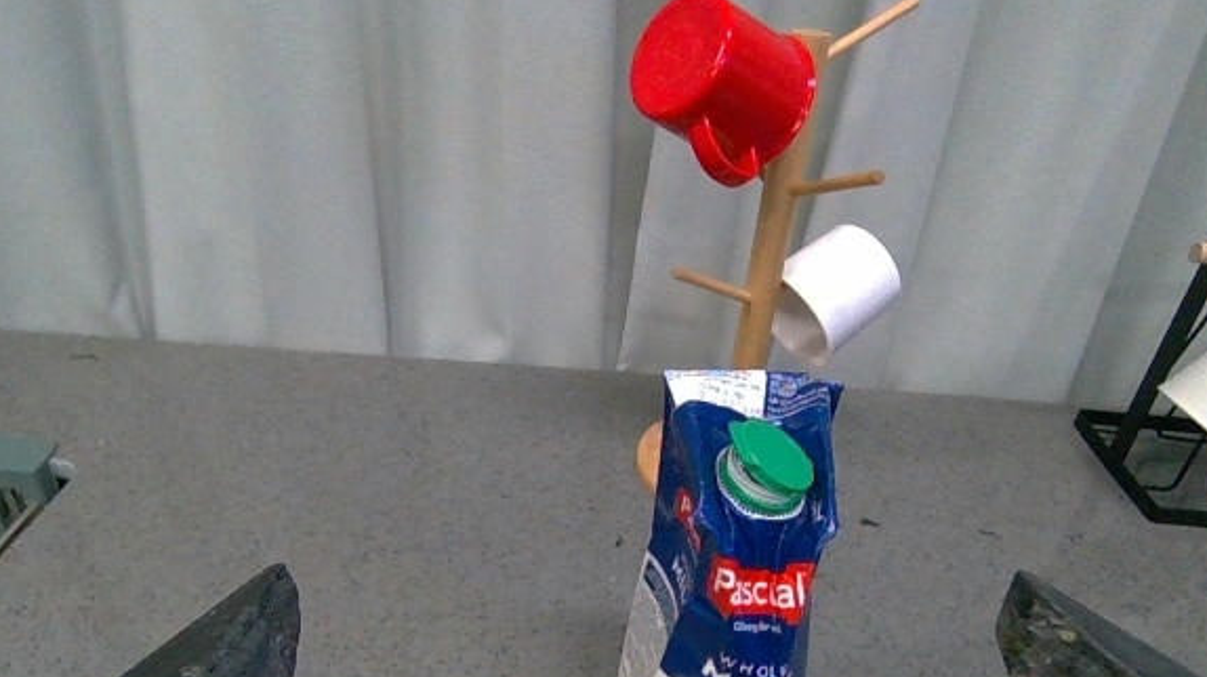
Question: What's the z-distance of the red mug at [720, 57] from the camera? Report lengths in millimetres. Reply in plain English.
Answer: Relative to the camera, the red mug at [720, 57] sits at a depth of 389 millimetres.

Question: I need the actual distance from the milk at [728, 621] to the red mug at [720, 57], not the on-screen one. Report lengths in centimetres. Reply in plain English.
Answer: A straight line from the milk at [728, 621] to the red mug at [720, 57] would be 26.3 centimetres long.

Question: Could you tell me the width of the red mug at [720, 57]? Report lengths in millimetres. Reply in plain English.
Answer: The red mug at [720, 57] has a width of 92 millimetres.

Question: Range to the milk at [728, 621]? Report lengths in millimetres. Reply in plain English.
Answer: The milk at [728, 621] is at a depth of 278 millimetres.

